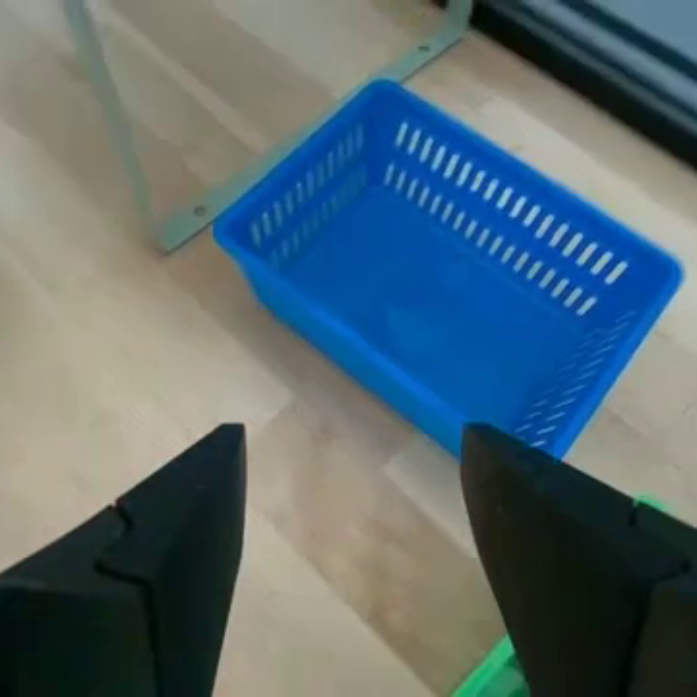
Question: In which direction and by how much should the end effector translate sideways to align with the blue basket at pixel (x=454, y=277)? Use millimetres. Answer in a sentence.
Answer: To be in line with the blue basket at pixel (x=454, y=277), the fingertips should slide 61 millimetres right.

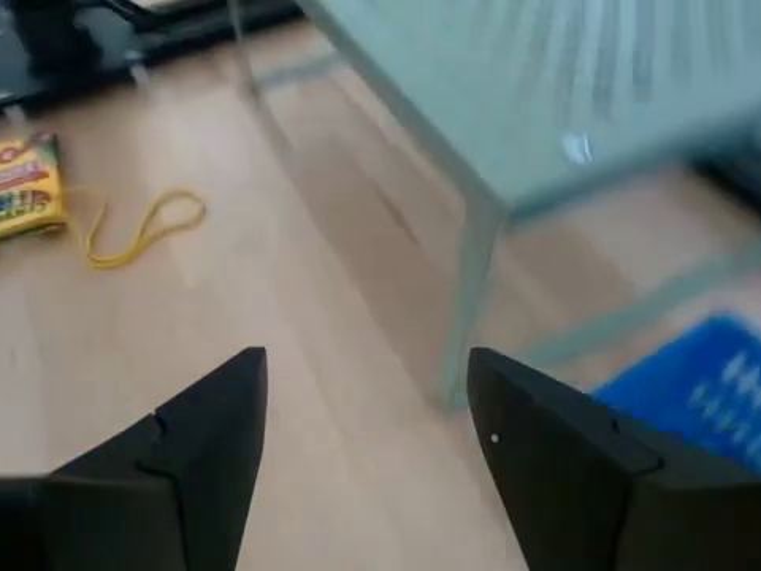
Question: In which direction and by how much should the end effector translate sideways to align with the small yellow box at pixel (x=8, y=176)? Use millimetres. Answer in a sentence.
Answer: To be in line with the small yellow box at pixel (x=8, y=176), the fingertips should slide 244 millimetres left.

